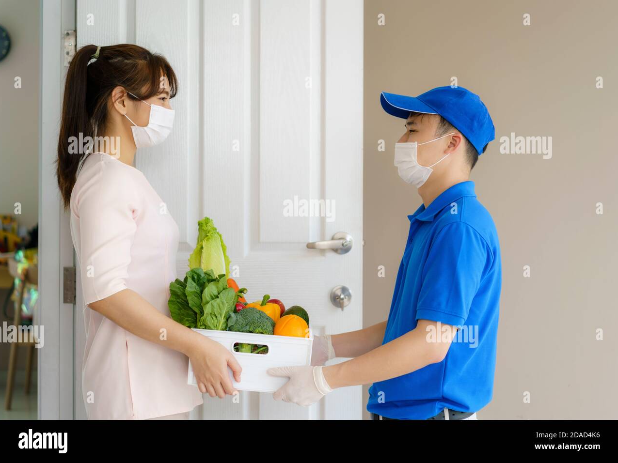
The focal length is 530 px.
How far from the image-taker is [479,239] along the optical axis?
112cm

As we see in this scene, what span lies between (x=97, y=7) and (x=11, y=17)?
37 cm

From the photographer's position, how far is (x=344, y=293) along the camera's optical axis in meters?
1.71

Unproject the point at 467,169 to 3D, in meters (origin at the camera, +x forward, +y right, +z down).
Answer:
(1.30, 0.39, -0.15)

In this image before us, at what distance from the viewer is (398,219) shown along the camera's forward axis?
207 cm

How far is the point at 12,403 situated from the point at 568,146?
2.22 m

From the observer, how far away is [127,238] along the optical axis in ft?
4.02

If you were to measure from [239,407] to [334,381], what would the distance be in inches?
25.8

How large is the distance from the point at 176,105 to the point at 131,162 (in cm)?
35

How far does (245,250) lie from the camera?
175 cm

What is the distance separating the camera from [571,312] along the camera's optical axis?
1963 mm

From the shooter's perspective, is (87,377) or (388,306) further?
(388,306)

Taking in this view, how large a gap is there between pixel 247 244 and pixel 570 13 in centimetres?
146

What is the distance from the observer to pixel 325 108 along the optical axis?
1729 millimetres

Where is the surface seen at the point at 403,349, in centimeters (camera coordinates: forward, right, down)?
(112, 20, 25)

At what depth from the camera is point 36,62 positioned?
183cm

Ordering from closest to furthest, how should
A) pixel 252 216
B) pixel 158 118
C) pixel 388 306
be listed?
1. pixel 158 118
2. pixel 252 216
3. pixel 388 306

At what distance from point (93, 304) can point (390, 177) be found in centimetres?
121

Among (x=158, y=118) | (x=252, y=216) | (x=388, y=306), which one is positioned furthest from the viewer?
(x=388, y=306)

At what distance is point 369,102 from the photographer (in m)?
2.12

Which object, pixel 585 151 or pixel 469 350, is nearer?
pixel 469 350

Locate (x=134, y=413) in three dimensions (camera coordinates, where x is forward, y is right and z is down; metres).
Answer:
(1.26, -0.41, 0.43)

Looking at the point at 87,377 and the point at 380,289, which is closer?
the point at 87,377
